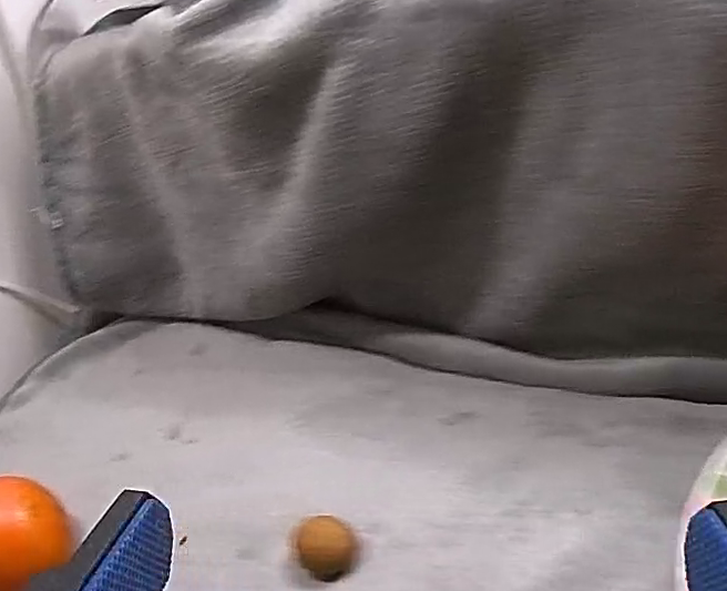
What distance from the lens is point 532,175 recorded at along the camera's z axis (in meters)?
0.267

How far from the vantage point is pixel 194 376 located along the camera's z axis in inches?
15.85

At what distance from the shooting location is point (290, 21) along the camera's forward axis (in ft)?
0.900

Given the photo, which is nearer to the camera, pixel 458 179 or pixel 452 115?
pixel 452 115

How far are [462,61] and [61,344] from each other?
0.378 metres

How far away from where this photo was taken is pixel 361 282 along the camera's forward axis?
0.358m

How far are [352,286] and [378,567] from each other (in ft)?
0.506

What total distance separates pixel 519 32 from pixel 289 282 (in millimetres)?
184

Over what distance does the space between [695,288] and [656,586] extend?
11.6 cm

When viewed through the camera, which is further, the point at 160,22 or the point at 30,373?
the point at 30,373

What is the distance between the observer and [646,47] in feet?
0.661

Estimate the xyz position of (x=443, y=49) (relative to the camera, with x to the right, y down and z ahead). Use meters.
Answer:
(0.029, -0.093, 0.246)

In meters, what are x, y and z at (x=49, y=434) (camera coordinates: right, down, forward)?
(-0.204, 0.087, 0.401)

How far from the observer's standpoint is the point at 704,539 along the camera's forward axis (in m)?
0.097

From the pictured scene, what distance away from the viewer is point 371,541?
26.9cm

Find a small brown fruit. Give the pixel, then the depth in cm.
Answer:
[326,547], 25.4 cm

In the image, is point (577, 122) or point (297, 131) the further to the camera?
point (297, 131)

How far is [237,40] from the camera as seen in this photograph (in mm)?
286
